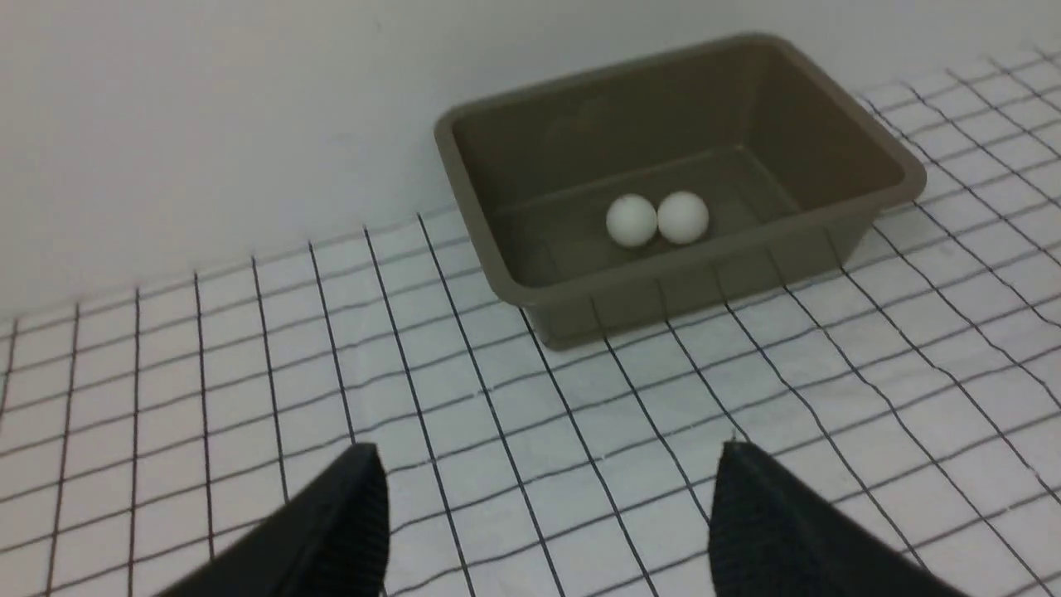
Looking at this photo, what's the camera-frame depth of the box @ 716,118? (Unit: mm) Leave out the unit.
636
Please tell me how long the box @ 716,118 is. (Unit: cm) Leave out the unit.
29.0
